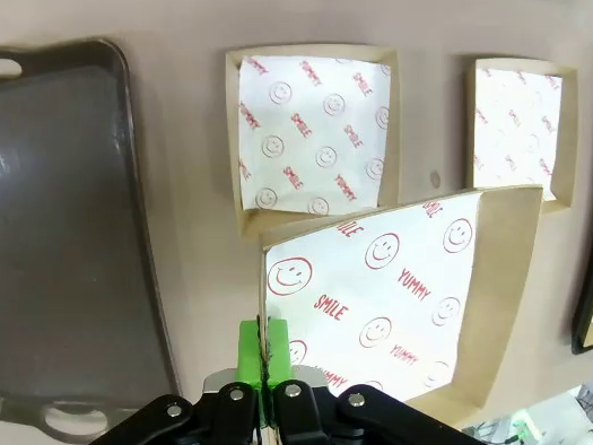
What is the distance between the camera and the box located at x=407, y=299? (Unit: millimeters) -> 173 millimetres
What's the distance to the spot at pixel x=476, y=27 from the camera position? (Unit: millimeters) -> 314 millimetres
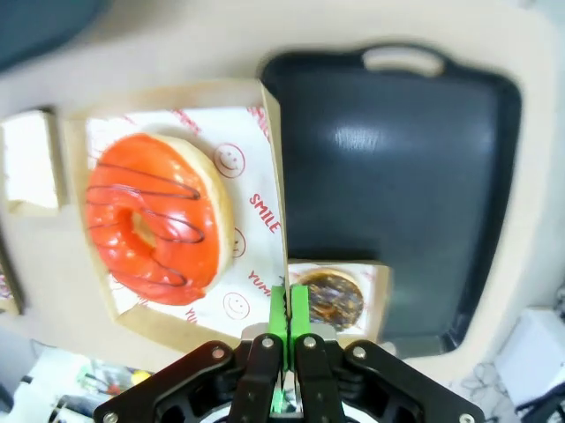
What is the distance between the camera and the red donut located at x=154, y=221? (Unit: millimeters) -> 140 millimetres
What's the distance to the spot at pixel x=156, y=55 from the camera position? (Unit: millimeters) -> 300 millimetres
